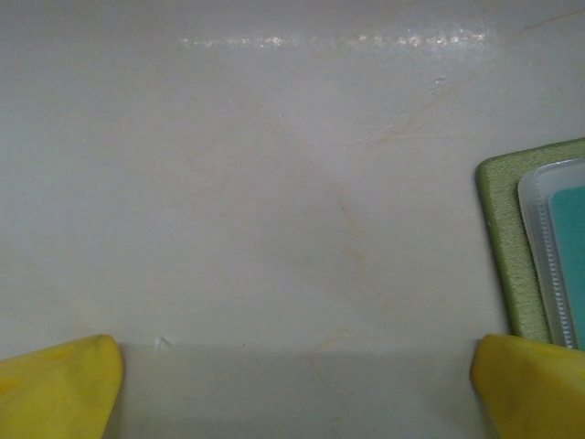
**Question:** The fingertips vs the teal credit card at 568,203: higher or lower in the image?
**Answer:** Lower.

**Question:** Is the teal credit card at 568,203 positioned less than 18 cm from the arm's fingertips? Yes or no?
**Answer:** Yes.

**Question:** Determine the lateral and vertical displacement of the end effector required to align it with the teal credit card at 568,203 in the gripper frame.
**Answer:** 6.6 cm right, 3.7 cm up.

